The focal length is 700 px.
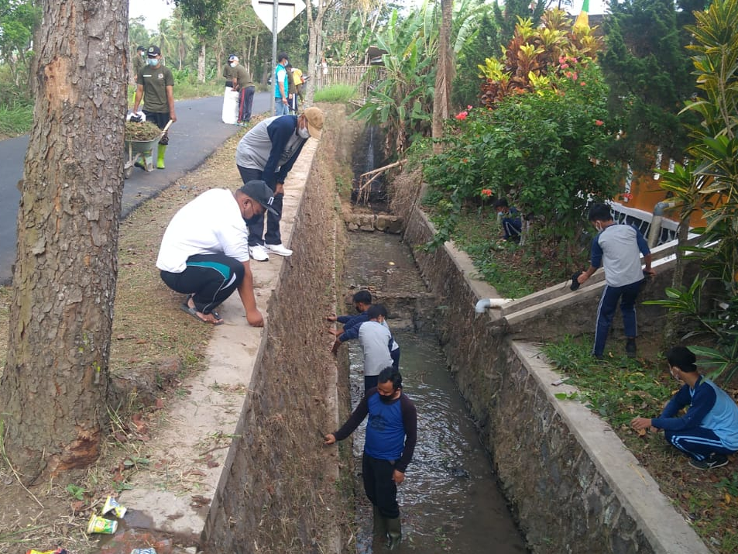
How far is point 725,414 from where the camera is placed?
516 cm

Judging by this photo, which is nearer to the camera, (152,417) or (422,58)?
(152,417)

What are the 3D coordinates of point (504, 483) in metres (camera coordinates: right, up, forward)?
(1.46, -2.22, 7.62)

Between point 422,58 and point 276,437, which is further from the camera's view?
point 422,58

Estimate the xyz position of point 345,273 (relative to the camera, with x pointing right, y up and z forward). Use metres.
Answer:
(-0.47, 0.06, 13.98)

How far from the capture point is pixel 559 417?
6406 mm

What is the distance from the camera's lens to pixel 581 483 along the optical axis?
5769 millimetres

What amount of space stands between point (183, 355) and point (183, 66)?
5679cm

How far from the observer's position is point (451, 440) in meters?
8.76

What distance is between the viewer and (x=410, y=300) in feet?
41.9

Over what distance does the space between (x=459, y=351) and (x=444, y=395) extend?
836 mm

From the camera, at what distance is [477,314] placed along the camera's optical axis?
381 inches

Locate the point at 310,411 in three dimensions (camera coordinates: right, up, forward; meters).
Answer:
(-0.58, -1.33, 7.00)

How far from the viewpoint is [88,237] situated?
337cm

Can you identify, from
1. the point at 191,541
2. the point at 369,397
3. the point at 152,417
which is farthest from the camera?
the point at 369,397

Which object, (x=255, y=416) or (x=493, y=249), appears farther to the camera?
(x=493, y=249)

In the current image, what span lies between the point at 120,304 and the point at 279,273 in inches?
72.7

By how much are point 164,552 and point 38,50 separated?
2.43 m

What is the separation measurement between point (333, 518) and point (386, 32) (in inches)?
750

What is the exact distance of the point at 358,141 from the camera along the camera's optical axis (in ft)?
80.6

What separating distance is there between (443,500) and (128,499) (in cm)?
490

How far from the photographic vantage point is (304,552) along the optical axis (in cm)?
489

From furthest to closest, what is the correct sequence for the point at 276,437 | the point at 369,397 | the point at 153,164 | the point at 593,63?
the point at 153,164
the point at 593,63
the point at 369,397
the point at 276,437
